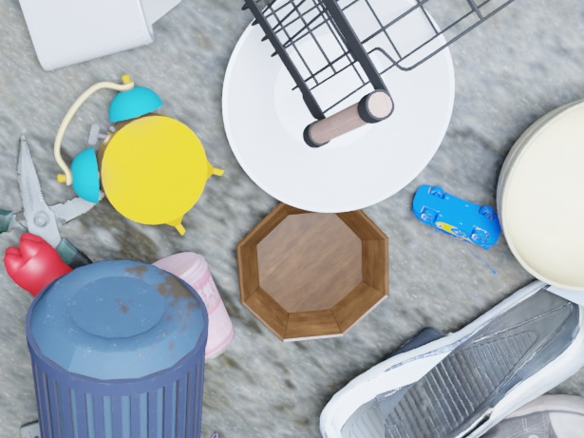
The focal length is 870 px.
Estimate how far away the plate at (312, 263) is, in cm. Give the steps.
Opposite edges: (238, 271), (388, 271)
Physical size ≈ 12.6 cm
Size in the image = 388 - 238 = 150 px
Depth = focal length · physical size / size in the image = 870 · 12.6 / 150 = 73.1 cm
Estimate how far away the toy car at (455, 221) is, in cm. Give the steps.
Opposite edges: (412, 198), (500, 233)
Physical size ≈ 7.9 cm
Size in the image = √((500 - 412)² + (233 - 198)²) = 95 px
Depth = focal length · physical size / size in the image = 870 · 7.9 / 95 = 72.3 cm
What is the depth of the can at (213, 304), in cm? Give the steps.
Opposite edges: (170, 255), (224, 350)
Physical size ≈ 9.1 cm
Size in the image = √((224 - 170)² + (350 - 255)²) = 109 px
Depth = focal length · physical size / size in the image = 870 · 9.1 / 109 = 72.6 cm
